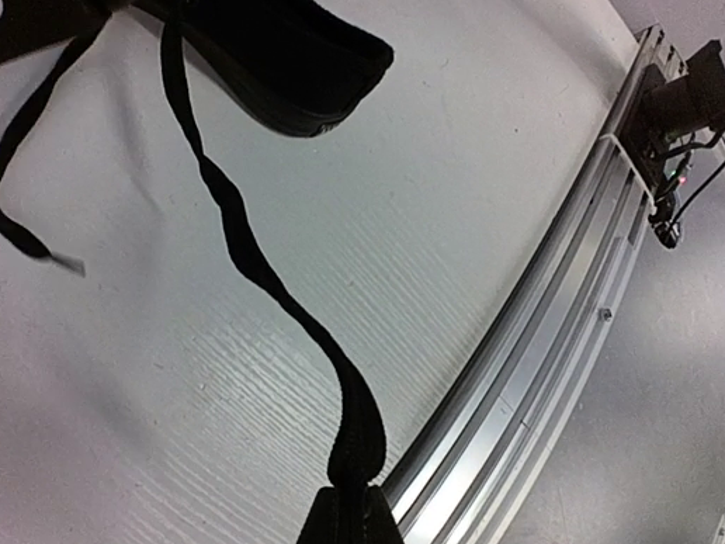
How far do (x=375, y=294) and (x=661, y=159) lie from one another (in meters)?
0.386

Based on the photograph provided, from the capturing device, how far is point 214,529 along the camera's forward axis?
209 millimetres

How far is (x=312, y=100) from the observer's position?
0.229 metres

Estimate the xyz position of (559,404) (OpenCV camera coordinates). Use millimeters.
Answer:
(142, 96, 317)

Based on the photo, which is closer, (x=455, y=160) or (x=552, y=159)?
(x=455, y=160)

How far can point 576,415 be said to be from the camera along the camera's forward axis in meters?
0.329

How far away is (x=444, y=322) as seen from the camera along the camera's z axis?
11.57 inches

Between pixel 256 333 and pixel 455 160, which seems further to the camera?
pixel 455 160

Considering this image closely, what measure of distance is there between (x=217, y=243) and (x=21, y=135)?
11.9 cm

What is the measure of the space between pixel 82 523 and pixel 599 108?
0.538 m

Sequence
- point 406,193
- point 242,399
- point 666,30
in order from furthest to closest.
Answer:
point 666,30
point 406,193
point 242,399

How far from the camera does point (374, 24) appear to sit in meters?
0.305

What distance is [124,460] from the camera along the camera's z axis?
0.641 feet

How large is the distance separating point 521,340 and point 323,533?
0.264m

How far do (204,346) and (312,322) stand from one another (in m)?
0.059

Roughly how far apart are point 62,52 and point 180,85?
0.071m

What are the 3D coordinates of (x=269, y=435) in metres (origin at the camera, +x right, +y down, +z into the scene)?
(-0.047, 0.083, 0.232)

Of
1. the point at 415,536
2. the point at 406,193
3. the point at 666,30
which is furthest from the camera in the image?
the point at 666,30

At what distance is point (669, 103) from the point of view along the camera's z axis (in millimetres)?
425

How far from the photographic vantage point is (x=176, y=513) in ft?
0.664

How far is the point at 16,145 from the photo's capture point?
0.188 m

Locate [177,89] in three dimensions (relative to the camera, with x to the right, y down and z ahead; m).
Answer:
(-0.100, -0.099, 0.233)

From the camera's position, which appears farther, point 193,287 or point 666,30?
point 666,30
